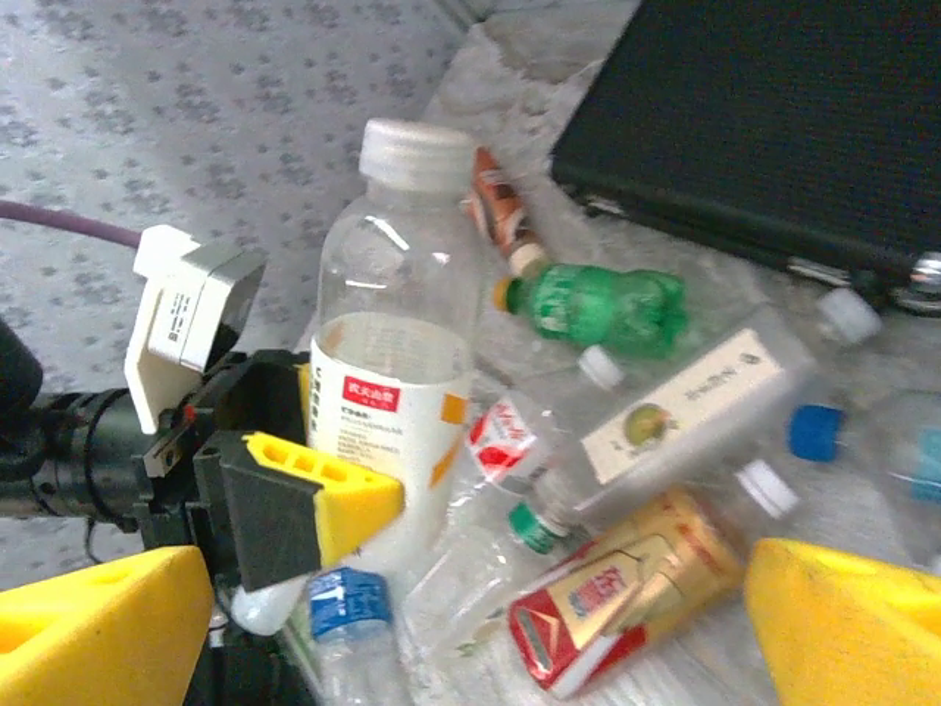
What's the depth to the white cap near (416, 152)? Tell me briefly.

The depth of the white cap near (416, 152) is 19 centimetres.

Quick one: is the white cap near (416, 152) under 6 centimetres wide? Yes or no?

yes

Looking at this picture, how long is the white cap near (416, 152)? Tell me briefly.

The estimate for the length of the white cap near (416, 152) is 4 centimetres.

